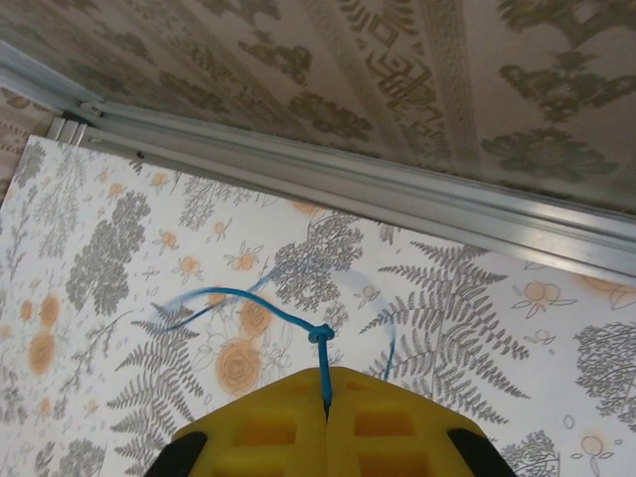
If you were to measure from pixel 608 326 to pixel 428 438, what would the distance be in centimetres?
19.9

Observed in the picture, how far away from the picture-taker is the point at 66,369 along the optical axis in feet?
1.20

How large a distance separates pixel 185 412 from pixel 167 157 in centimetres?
23.1

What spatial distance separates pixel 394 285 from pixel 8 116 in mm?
497

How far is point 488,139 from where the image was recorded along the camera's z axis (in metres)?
0.21

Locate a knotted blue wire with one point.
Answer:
(320, 338)

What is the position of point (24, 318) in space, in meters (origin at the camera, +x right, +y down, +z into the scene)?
(-0.315, 0.085, 0.407)

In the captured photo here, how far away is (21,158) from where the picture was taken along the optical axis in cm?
47.3

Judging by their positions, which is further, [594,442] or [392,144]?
[392,144]

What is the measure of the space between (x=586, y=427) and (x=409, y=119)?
0.621ft

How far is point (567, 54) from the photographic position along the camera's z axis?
126 mm

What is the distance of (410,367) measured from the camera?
0.790 feet

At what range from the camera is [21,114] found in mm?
466

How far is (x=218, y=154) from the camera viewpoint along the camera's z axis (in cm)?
35.1

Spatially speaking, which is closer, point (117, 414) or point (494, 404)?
point (494, 404)

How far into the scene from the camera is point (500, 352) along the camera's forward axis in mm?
222

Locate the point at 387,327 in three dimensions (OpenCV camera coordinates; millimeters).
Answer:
(43, 58, 252)

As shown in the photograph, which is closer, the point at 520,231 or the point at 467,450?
the point at 467,450
